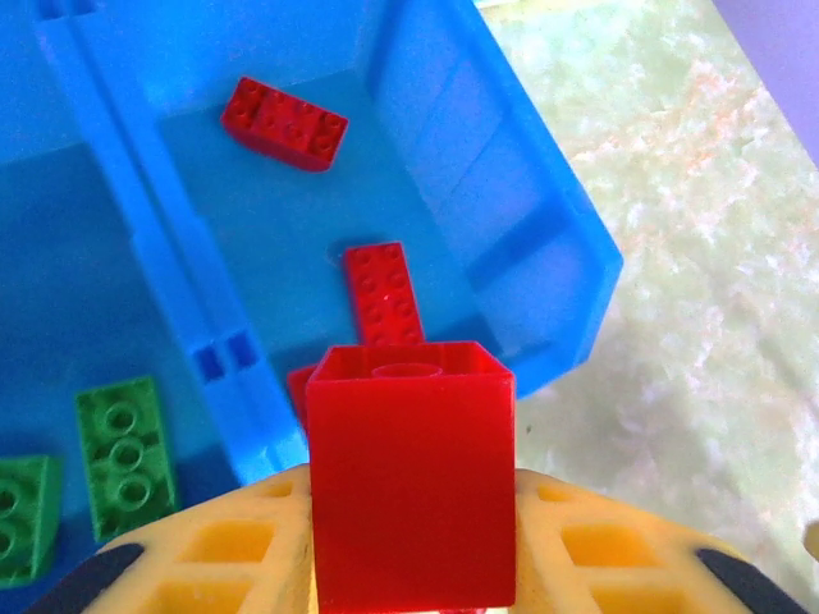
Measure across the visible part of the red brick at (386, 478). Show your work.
Physical span ≈ 3.0 cm
Edges: (311, 482), (513, 473)
Apparent span = √((513 - 311)² + (482 - 473)²) = 202 px
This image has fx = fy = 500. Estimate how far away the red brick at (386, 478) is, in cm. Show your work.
Depth = focal length × physical span / apparent span = 500 × 3.0 / 202 = 7.4 cm
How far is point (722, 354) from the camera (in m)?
0.343
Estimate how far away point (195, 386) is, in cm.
25.1
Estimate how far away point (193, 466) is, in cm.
24.3
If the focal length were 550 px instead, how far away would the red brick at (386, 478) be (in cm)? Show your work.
Depth = focal length × physical span / apparent span = 550 × 3.0 / 202 = 8.2 cm
